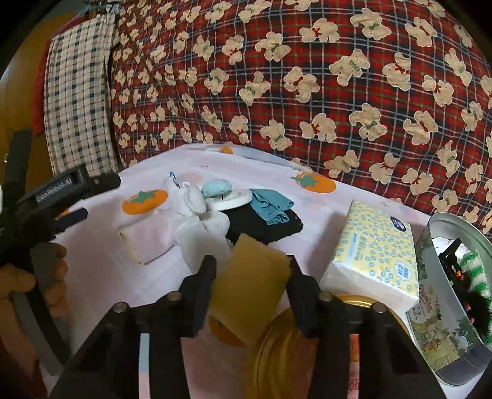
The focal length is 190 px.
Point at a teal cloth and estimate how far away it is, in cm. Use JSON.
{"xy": [271, 204], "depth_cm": 23.1}
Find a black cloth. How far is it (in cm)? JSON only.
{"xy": [264, 226], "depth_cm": 21.9}
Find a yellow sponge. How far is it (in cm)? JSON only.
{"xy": [249, 288], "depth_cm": 10.4}
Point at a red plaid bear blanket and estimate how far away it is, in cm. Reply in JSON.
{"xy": [307, 77], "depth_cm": 27.5}
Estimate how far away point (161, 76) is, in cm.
44.5
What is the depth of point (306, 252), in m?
0.212
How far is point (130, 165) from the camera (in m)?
0.743
